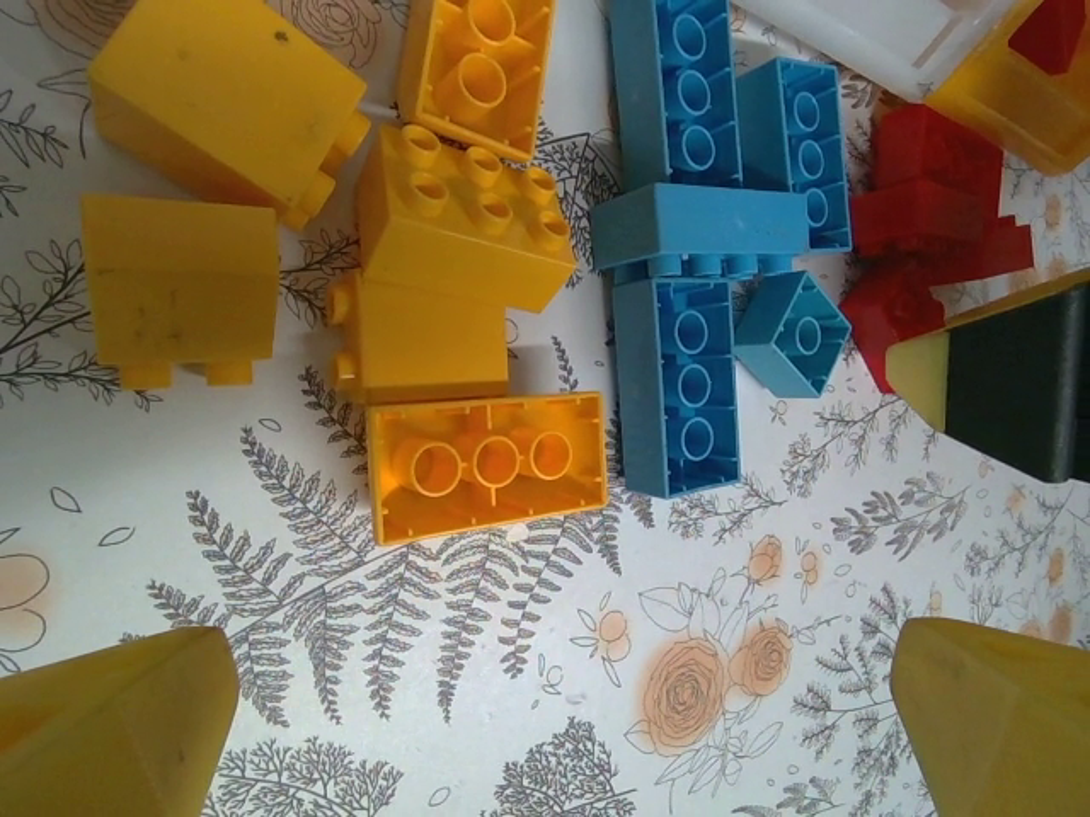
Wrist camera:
A grasp on the orange-yellow brick at (464, 225) requires a jaw opening of about 50 mm.
The orange-yellow brick at (464, 225) lies at a distance from the white container at (906, 43) of about 186 mm.
Of the pair the orange-yellow brick at (464, 225) and the white container at (906, 43), the one farther out is the white container.
